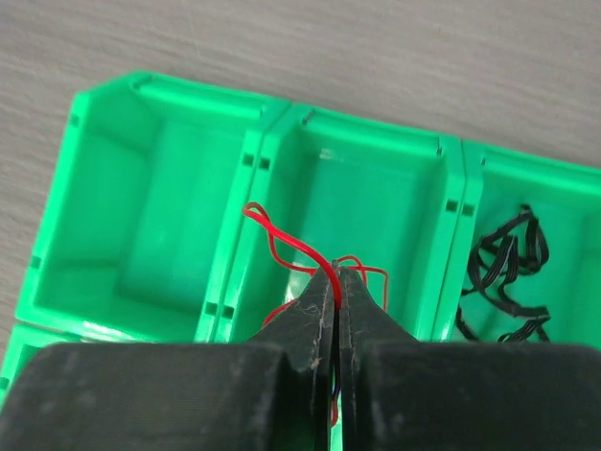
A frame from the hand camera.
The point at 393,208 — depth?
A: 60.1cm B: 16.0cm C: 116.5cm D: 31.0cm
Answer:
D
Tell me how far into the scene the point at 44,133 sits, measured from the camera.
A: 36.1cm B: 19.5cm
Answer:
A
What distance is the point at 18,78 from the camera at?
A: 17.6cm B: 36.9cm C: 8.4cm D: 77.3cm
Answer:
B
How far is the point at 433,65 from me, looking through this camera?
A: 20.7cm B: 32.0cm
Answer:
B
